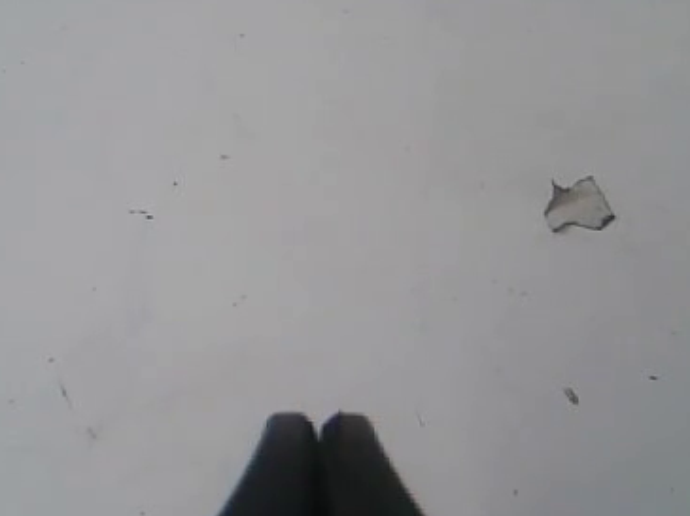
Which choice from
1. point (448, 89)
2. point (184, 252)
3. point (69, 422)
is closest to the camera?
point (69, 422)

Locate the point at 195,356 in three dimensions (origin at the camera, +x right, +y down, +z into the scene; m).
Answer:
(-0.043, 0.028, 0.268)

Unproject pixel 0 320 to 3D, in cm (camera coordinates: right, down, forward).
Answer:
(-10.4, 1.9, 27.9)

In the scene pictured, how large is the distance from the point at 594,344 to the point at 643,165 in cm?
7.4

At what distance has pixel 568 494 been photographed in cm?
23.8

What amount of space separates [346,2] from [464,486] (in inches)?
8.23

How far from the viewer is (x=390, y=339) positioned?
26.9 cm

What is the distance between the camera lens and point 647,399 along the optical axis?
0.253 m

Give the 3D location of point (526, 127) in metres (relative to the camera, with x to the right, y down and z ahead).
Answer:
(0.062, -0.045, 0.321)

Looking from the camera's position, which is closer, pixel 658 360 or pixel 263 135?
pixel 658 360

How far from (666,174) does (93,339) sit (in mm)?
187

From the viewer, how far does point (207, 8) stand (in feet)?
1.223

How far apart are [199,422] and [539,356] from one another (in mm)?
96

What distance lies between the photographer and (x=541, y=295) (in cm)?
27.7

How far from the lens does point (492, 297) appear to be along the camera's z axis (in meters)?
0.277

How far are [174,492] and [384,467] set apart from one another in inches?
6.07

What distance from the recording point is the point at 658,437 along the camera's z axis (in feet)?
0.807

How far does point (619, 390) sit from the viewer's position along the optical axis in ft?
0.838

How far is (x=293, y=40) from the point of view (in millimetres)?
358

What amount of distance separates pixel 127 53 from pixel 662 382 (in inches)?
8.94

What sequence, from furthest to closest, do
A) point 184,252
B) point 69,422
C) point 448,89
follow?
point 448,89 → point 184,252 → point 69,422

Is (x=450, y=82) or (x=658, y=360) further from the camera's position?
(x=450, y=82)
